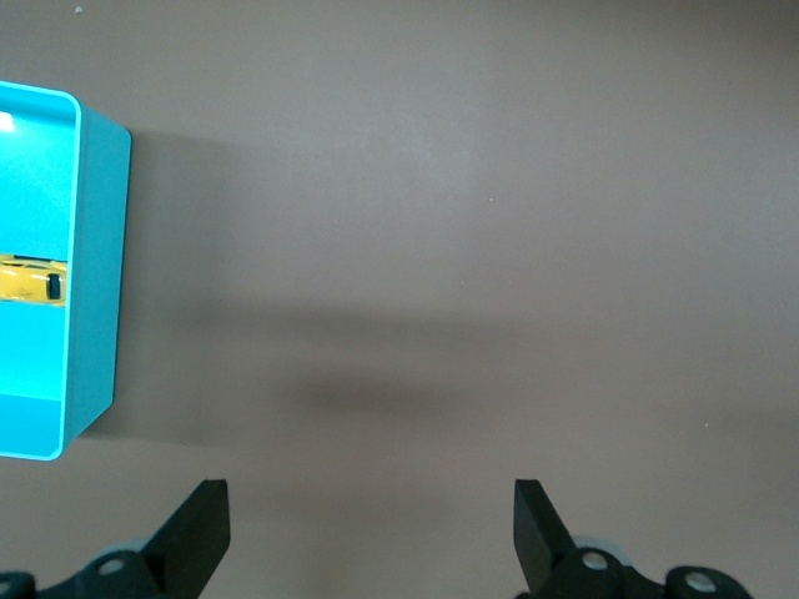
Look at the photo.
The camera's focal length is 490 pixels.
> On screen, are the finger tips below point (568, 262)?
Yes.
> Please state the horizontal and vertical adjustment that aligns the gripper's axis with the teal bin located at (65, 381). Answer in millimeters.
It's 287 mm left and 27 mm down in the gripper's frame.
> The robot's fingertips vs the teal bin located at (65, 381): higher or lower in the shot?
The robot's fingertips are lower in the shot.
